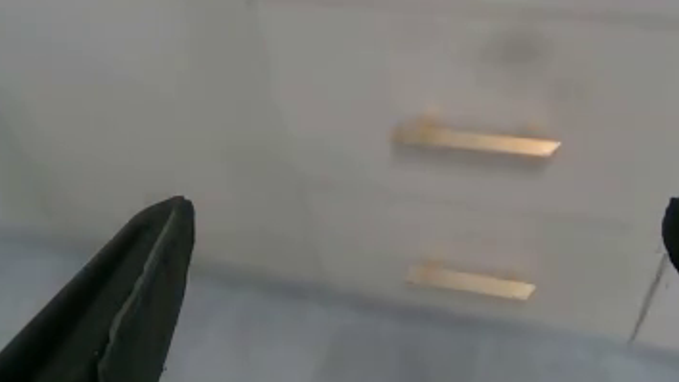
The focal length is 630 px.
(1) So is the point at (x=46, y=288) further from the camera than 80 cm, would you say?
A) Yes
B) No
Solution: A) Yes
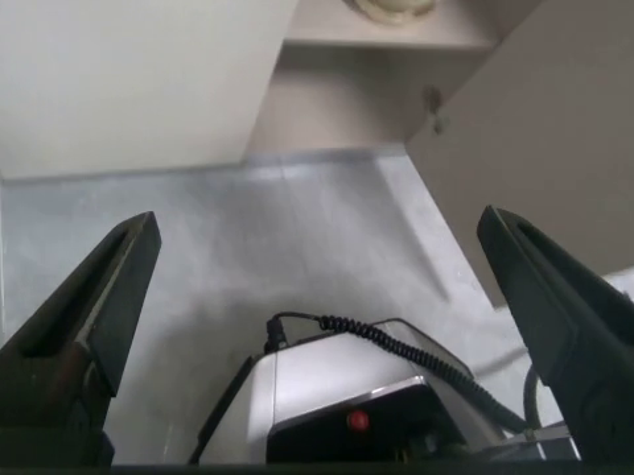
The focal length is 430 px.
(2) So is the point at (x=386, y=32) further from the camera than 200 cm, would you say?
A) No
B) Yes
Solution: A) No
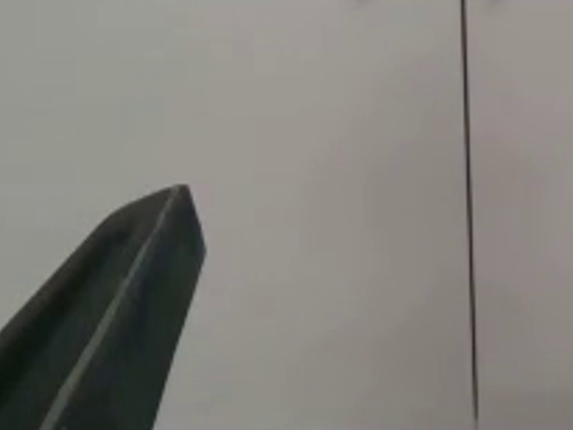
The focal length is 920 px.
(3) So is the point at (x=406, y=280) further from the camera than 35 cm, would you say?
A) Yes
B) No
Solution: A) Yes
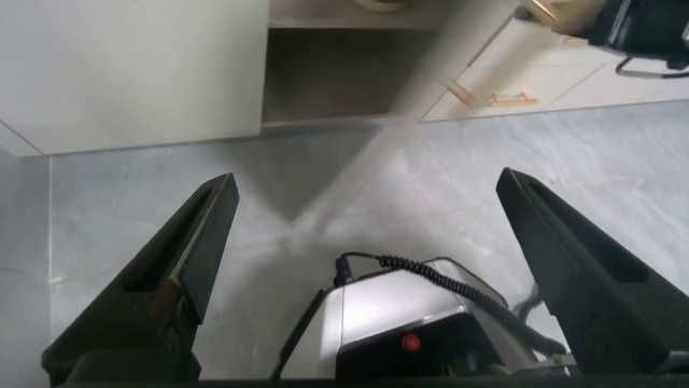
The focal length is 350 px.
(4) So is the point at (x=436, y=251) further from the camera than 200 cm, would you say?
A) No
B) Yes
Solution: A) No
